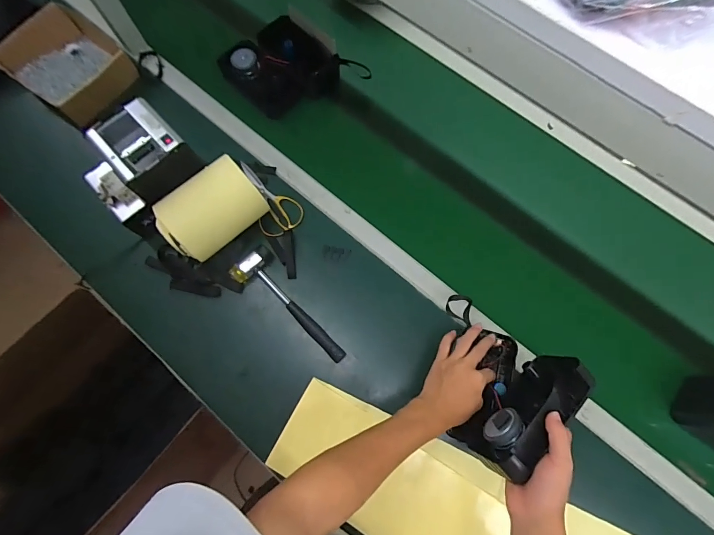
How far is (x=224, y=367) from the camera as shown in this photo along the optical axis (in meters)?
0.65

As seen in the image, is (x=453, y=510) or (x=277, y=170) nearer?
(x=453, y=510)

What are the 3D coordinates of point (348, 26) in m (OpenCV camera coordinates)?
(-0.016, -0.469, 0.721)

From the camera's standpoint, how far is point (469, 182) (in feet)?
2.36

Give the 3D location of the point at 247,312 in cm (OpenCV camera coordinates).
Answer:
(-19.9, 8.2, 66.7)

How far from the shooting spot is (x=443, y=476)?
1.942ft

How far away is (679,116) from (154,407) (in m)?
1.19

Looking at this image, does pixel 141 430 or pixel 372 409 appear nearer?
pixel 372 409

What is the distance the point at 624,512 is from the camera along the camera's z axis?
57.9 cm

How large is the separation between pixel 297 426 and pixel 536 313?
1.472 feet

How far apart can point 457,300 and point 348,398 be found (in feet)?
0.82

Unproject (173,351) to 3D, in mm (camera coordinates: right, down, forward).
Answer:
(-324, 149, 649)

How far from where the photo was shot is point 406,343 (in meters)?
0.66

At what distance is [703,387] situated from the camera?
0.56 m

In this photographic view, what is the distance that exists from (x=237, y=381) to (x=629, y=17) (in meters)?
0.67

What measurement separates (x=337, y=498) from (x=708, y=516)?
0.62 m

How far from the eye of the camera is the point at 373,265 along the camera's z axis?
2.257 ft

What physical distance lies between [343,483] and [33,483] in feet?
3.03

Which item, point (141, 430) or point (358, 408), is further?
point (141, 430)

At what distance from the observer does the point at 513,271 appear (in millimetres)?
657

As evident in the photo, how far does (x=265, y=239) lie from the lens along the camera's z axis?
694mm
